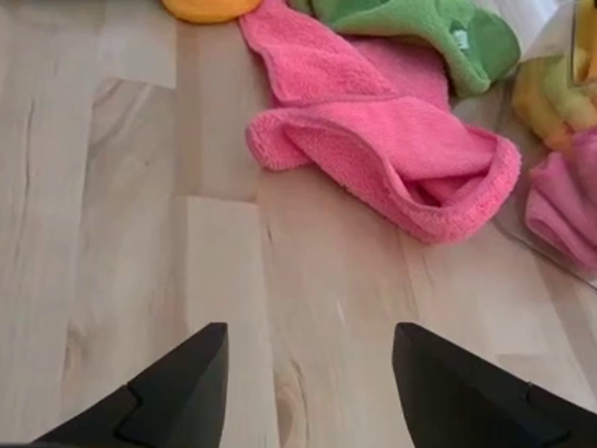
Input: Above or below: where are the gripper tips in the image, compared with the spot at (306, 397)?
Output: Above
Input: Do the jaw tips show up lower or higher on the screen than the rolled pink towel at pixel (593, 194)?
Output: Lower
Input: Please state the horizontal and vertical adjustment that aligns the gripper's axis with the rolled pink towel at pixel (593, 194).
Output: Right by 8.1in, then down by 0.8in
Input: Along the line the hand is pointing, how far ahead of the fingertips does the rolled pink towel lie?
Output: 9.0in
